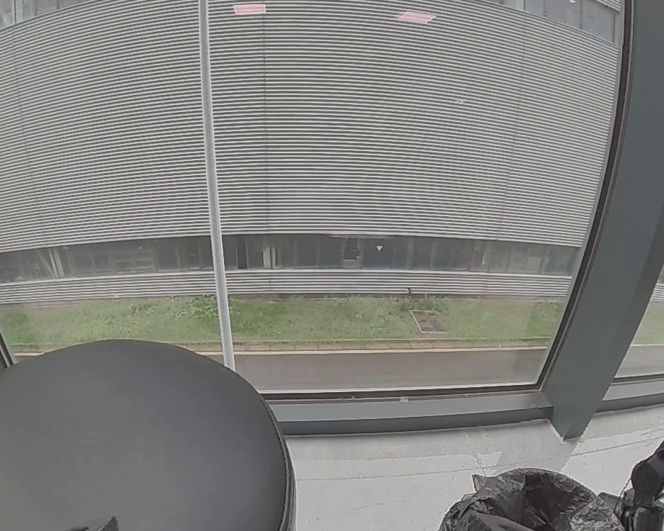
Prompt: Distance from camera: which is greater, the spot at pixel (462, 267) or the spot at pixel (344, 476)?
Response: the spot at pixel (462, 267)

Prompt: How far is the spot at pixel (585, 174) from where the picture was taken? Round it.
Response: approximately 74 cm

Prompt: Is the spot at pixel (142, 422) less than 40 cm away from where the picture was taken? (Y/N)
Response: Y

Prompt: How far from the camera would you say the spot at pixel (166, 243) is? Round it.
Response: approximately 69 cm

